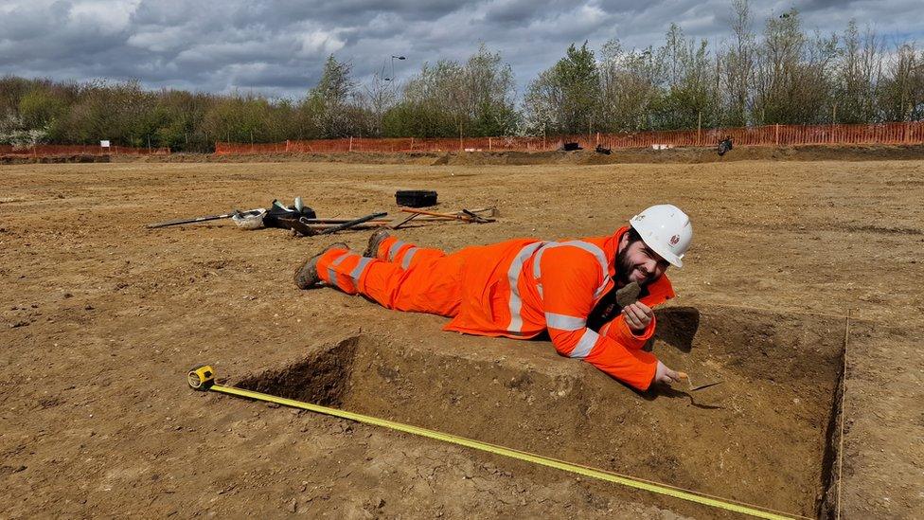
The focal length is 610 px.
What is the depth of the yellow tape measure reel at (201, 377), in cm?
346.1
